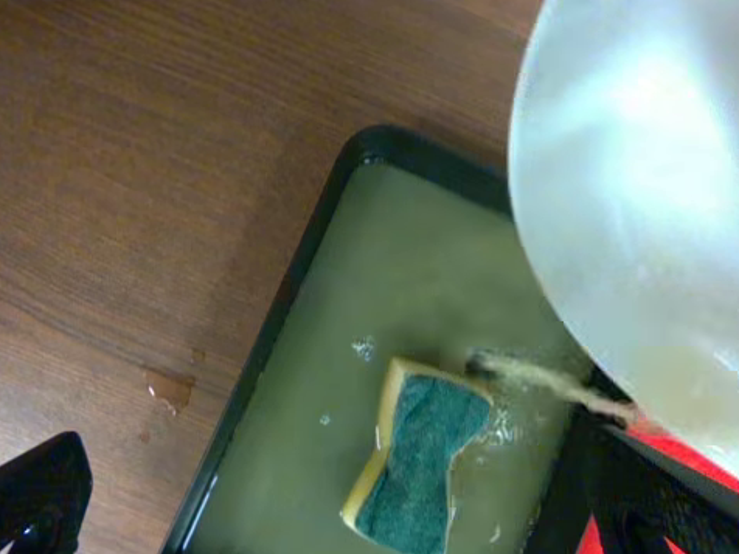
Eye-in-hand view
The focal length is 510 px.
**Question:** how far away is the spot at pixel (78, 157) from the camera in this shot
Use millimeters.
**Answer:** Roughly 280 millimeters.

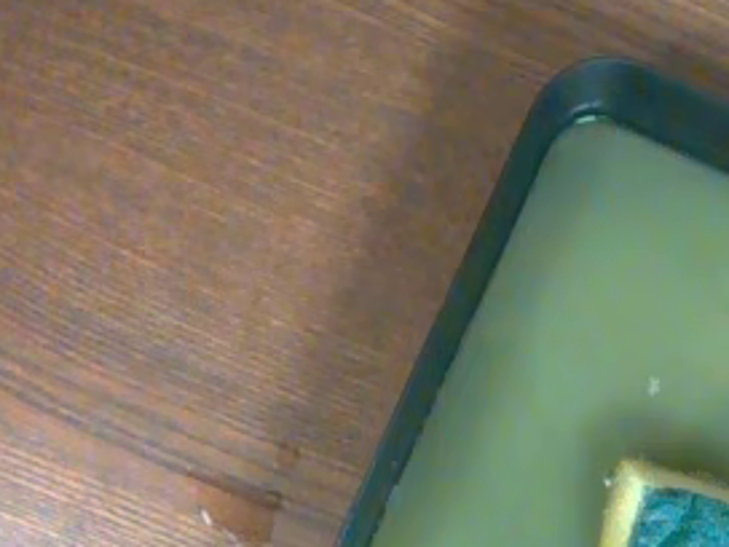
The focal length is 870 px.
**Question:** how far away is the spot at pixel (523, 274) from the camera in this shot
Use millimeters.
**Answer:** Roughly 283 millimeters.

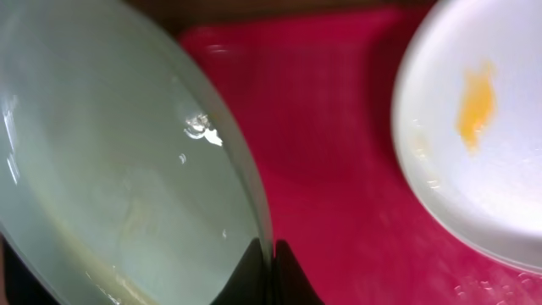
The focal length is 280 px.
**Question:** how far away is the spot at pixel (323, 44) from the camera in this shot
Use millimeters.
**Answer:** Roughly 214 millimeters.

